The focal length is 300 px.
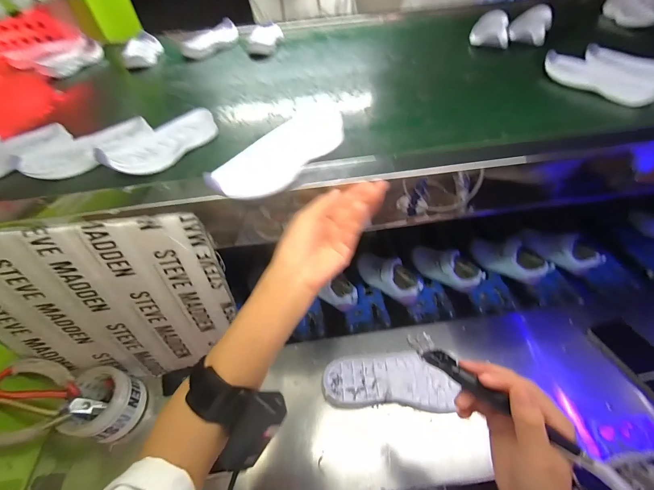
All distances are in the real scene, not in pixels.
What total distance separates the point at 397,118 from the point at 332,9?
1.14 meters

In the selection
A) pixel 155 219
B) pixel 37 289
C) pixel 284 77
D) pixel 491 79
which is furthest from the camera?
pixel 284 77

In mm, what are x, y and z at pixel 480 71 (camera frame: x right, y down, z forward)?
(286, -322, 555)

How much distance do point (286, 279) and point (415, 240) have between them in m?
0.60

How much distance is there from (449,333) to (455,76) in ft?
1.59

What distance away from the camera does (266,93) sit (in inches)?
21.42

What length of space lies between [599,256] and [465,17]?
65.8 cm

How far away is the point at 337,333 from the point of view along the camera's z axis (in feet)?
2.03

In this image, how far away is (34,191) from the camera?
406 millimetres

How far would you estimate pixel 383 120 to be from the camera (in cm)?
45.6

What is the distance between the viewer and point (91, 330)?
1.496ft

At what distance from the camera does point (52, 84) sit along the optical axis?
690mm

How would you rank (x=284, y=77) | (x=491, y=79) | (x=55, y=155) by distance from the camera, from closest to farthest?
(x=55, y=155) → (x=491, y=79) → (x=284, y=77)

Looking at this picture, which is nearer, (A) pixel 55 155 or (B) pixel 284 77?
(A) pixel 55 155

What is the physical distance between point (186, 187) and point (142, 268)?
0.13 m

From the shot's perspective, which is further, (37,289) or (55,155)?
(55,155)

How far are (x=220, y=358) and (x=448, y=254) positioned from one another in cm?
52.9

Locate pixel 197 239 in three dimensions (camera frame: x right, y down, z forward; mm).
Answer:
(-161, -6, 370)

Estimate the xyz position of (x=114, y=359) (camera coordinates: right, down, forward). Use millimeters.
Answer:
(-355, 191, 499)

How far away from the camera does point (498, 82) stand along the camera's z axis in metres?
0.52

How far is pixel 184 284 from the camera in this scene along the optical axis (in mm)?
415

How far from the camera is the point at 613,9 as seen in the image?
711 millimetres
